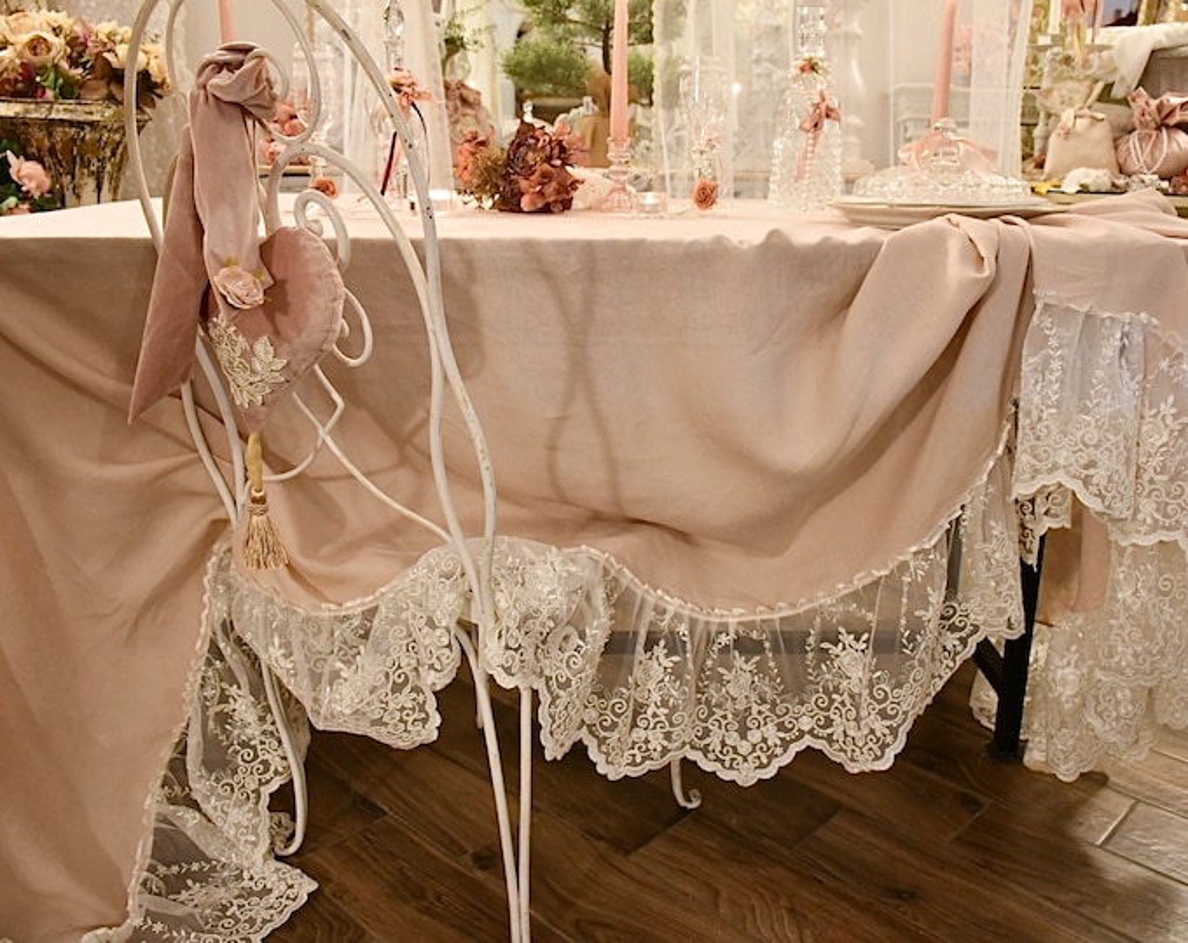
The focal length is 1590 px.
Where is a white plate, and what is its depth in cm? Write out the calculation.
Pixel: (933, 210)
Edges: (830, 205), (1066, 208)
Size in the image = sqrt((1066 - 830)^2 + (208 - 205)^2) = 236 px
True size ≈ 25.1 cm
Distance from the camera = focal length * true size / size in the image = 1590 * 25.1 / 236 = 169.1 cm
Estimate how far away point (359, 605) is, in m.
1.664
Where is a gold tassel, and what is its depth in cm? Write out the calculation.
Pixel: (259, 517)
Edges: (252, 433), (264, 568)
Size in the image = sqrt((264 - 252)^2 + (568 - 433)^2) = 136 px
True size ≈ 13.6 cm
Distance from the camera = focal length * true size / size in the image = 1590 * 13.6 / 136 = 159.0 cm
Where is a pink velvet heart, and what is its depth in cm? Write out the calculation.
Pixel: (278, 323)
Edges: (243, 425), (317, 236)
Size in the image = sqrt((317 - 243)^2 + (425 - 236)^2) = 203 px
True size ≈ 18.8 cm
Distance from the camera = focal length * true size / size in the image = 1590 * 18.8 / 203 = 147.3 cm
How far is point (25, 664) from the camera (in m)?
1.712
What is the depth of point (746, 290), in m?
1.572
